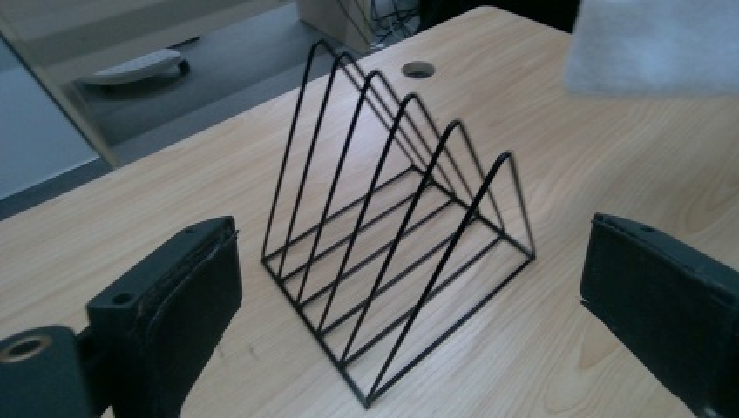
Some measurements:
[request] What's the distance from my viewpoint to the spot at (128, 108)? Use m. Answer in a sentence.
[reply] The z-distance from the camera to the spot at (128, 108) is 1.57 m.
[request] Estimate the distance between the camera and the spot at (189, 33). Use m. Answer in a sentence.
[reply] In this image, the depth of the spot at (189, 33) is roughly 1.26 m.
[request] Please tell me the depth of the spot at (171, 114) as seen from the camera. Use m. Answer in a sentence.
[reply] From the viewpoint of this photo, the spot at (171, 114) is 1.53 m away.
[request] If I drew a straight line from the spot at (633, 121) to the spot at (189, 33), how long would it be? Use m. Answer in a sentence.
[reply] As the crow flies, the spot at (633, 121) to the spot at (189, 33) is 1.32 m.
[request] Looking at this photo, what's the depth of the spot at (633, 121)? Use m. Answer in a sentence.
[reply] By my estimate, the spot at (633, 121) is 0.45 m from the camera.
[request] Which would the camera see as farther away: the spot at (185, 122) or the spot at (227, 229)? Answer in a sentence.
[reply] Comparing the spot at (227, 229) and the spot at (185, 122), the more distant object is the spot at (185, 122).
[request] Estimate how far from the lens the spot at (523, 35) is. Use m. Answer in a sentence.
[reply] The estimated depth of the spot at (523, 35) from the camera is 0.60 m.
